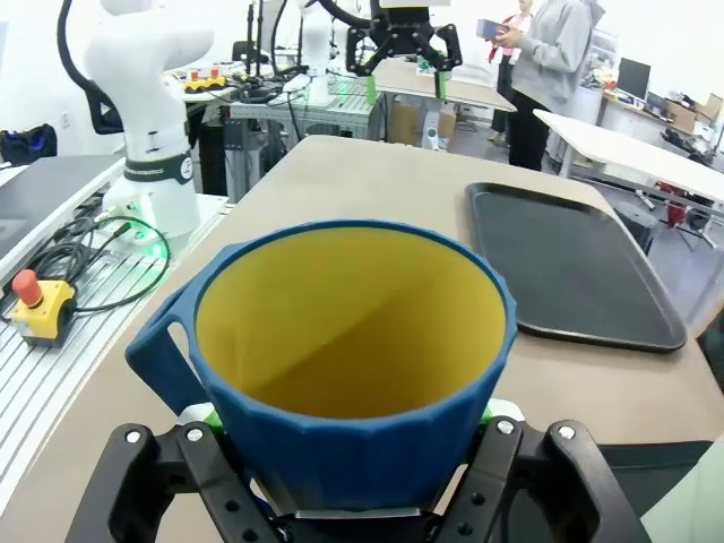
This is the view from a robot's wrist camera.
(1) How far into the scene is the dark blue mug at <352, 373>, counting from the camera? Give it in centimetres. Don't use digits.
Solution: fifteen centimetres
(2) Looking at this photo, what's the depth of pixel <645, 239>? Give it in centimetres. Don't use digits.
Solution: one hundred eighty-six centimetres
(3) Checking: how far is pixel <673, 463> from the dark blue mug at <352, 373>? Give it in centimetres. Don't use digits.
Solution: thirty centimetres
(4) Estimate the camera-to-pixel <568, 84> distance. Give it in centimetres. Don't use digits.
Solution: one hundred forty-two centimetres
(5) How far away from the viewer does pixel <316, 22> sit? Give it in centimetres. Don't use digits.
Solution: one hundred forty-two centimetres
